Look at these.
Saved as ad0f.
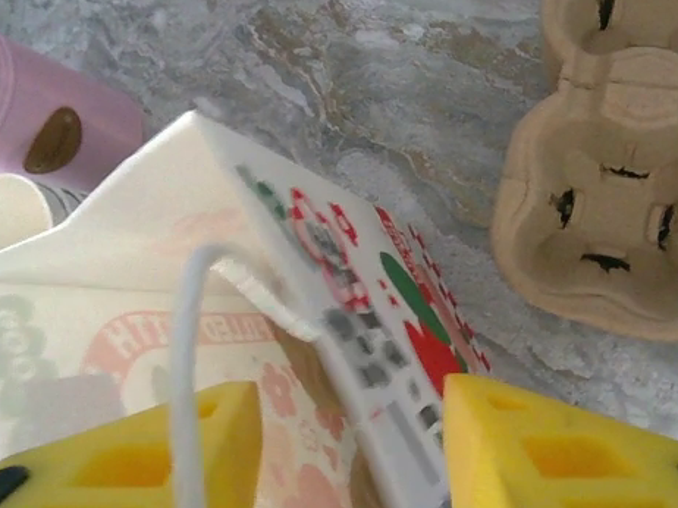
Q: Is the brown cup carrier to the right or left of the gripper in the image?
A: right
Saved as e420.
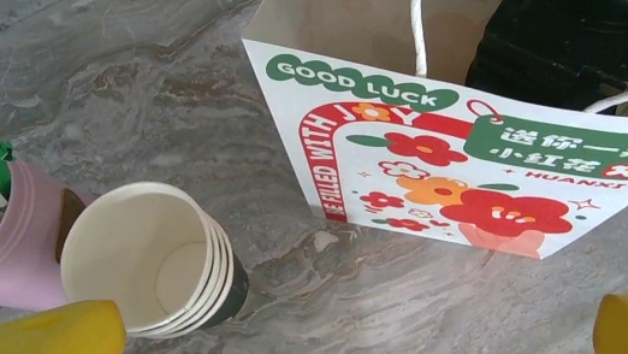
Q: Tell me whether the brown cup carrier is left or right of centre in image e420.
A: left
